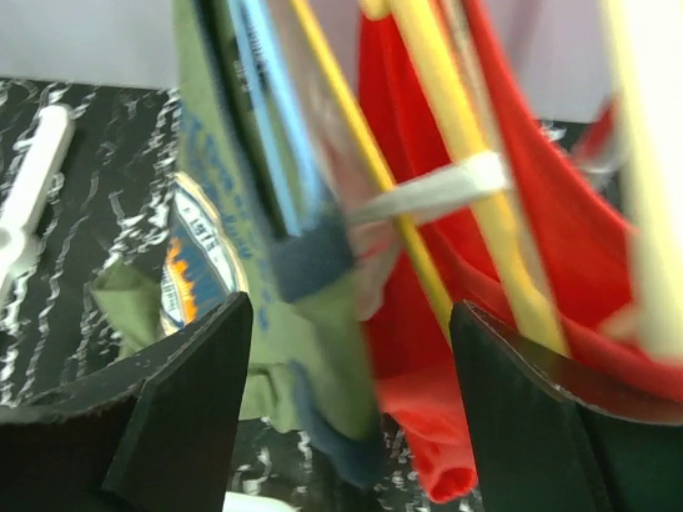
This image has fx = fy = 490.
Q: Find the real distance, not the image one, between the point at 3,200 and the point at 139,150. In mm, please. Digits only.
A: 162
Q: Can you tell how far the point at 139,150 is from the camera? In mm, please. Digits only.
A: 594
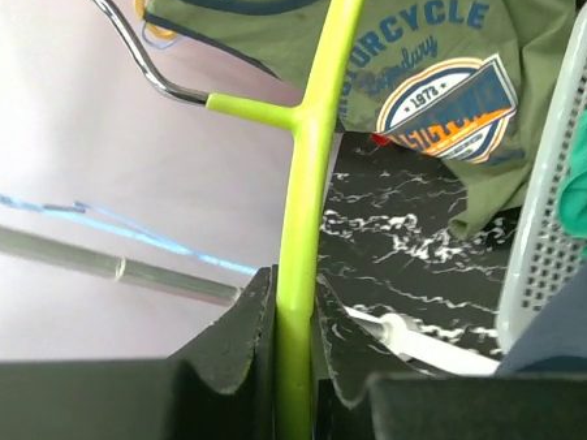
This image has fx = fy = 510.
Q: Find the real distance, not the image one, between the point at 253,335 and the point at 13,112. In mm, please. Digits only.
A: 621
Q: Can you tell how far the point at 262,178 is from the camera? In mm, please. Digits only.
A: 799
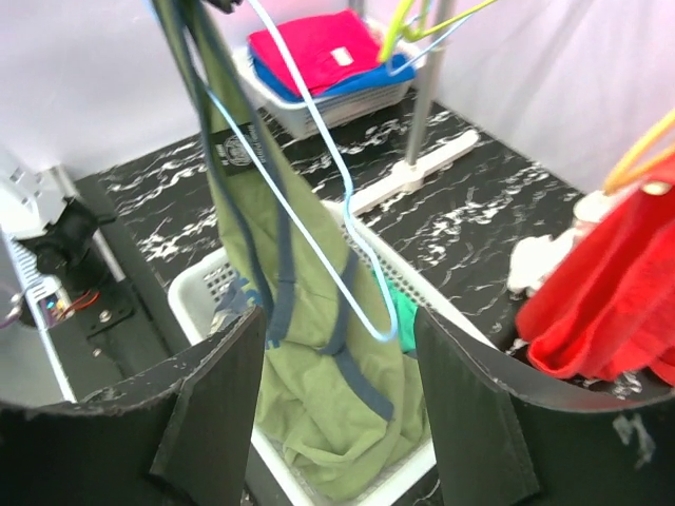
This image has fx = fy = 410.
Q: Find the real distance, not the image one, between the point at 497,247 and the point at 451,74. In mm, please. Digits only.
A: 418
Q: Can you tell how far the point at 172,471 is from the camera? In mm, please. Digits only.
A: 69
